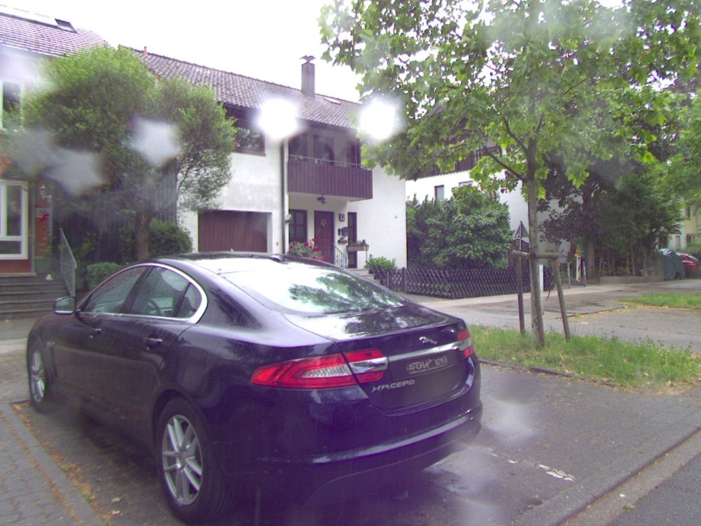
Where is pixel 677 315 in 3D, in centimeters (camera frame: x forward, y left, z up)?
(1273, -764, -117)

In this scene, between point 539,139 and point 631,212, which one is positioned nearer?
point 539,139

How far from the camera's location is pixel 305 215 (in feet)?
63.8

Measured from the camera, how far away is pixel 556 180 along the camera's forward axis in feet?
75.7

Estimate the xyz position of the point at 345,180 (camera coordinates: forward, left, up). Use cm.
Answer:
(1878, 16, 278)

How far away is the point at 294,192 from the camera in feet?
58.7

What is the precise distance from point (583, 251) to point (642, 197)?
13.9ft

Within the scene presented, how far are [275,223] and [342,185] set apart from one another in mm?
2992

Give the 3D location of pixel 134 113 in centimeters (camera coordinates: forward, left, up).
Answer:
(1081, 436, 290)

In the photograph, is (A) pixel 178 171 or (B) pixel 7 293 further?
(A) pixel 178 171

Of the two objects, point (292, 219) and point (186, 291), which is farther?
point (292, 219)

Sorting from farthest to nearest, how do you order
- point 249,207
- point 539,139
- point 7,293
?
1. point 249,207
2. point 7,293
3. point 539,139

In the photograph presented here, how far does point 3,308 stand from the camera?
37.3 ft

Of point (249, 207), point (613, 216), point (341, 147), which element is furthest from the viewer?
point (613, 216)

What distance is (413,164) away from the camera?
8560 millimetres

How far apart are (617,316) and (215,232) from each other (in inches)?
432

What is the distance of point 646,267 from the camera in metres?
27.1

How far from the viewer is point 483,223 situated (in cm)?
1864

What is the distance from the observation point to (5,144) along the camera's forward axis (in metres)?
10.3

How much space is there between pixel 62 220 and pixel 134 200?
2822mm

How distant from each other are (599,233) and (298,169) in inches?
601

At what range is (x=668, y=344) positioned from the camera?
27.8 ft

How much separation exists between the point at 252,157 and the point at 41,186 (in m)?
6.40
